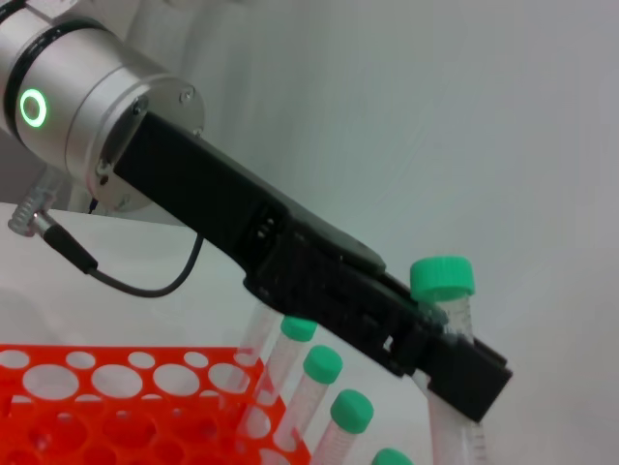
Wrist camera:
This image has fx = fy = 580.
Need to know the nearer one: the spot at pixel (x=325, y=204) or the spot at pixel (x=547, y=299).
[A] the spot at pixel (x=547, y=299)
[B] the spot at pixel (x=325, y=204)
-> A
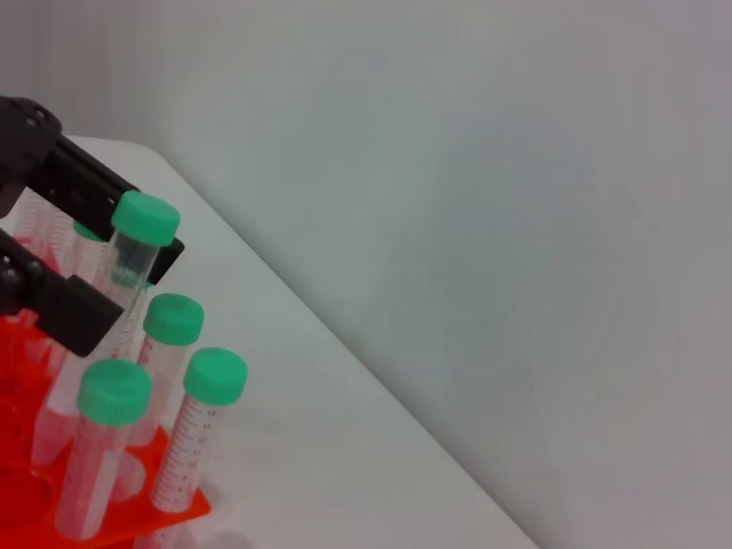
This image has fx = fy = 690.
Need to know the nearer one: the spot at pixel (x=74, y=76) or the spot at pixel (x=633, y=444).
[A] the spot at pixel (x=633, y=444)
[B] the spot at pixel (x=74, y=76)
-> A
